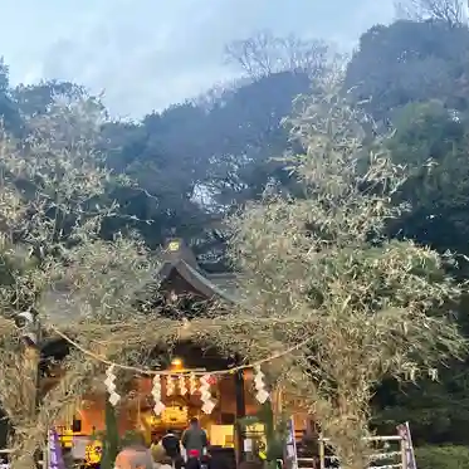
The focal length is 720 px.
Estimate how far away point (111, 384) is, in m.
6.05
